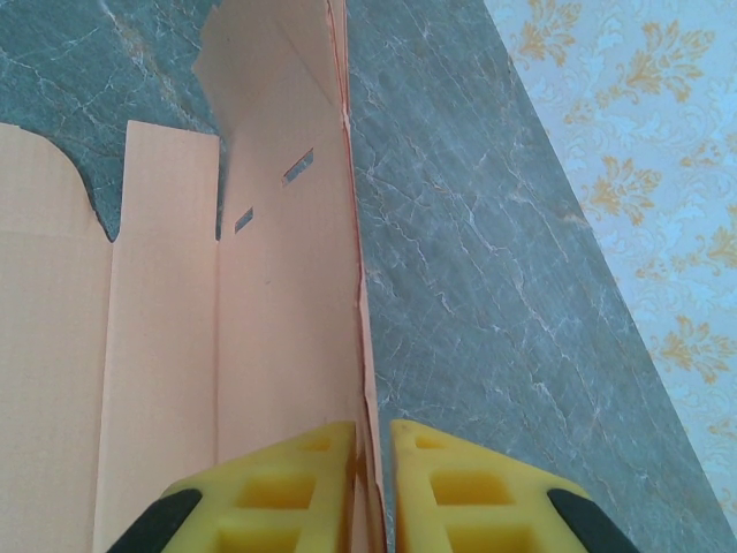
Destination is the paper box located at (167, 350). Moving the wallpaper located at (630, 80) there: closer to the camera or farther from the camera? closer
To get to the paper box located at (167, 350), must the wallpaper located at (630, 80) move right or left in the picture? left
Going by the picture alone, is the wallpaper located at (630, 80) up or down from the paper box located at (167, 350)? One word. up
